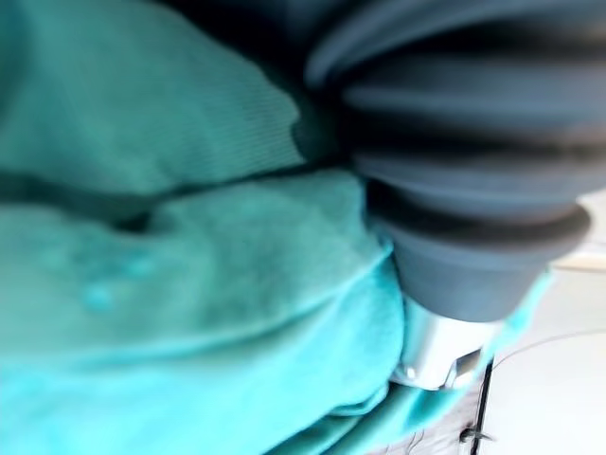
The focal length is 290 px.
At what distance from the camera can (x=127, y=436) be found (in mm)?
68

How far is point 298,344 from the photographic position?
0.261 feet

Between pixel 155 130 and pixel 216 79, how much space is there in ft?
0.06

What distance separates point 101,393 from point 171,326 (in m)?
0.02

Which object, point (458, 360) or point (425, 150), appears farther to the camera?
point (458, 360)

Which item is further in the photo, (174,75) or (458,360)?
(458,360)

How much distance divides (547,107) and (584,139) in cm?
1.6

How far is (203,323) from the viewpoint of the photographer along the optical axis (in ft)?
0.22

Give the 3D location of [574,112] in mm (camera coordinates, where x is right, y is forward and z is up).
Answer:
(56, 60, 26)

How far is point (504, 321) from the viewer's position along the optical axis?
0.340 ft

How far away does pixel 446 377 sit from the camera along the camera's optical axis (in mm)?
115

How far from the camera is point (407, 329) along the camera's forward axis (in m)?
0.11

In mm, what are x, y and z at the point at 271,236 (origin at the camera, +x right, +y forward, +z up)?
(-10, 73, 0)

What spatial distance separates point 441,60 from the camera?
0.202ft

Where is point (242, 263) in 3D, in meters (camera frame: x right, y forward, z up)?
(-0.017, 0.071, -0.007)

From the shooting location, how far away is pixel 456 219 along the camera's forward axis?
0.08 metres

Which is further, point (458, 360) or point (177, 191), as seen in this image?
point (458, 360)

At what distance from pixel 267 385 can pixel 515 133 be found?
0.09 metres

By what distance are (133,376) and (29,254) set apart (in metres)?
0.03

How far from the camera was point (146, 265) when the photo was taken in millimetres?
60
